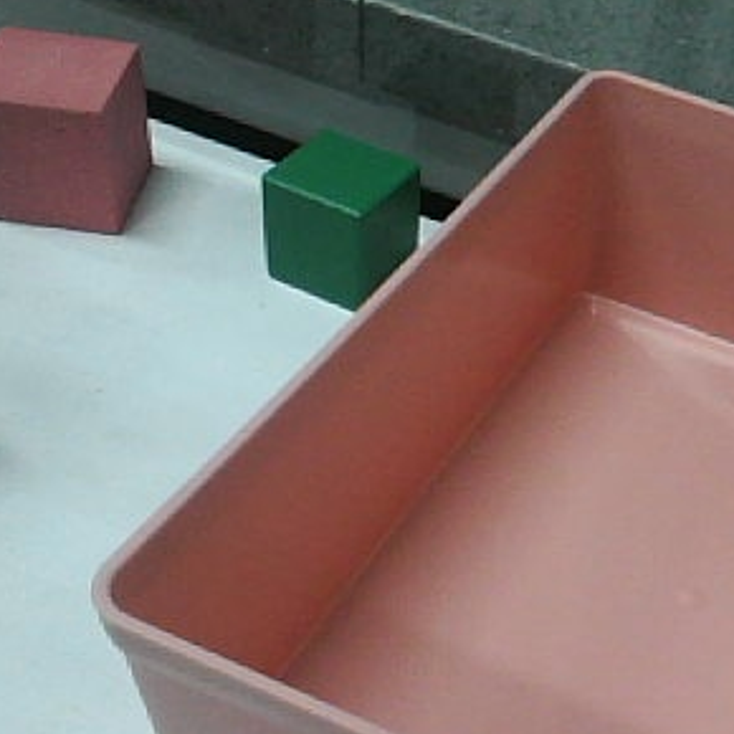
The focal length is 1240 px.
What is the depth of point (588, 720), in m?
0.402
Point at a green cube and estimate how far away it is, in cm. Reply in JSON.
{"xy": [340, 198], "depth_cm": 50.6}
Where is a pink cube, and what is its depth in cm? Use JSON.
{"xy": [49, 105], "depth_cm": 50.7}
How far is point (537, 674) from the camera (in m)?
0.412
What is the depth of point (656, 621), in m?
0.433
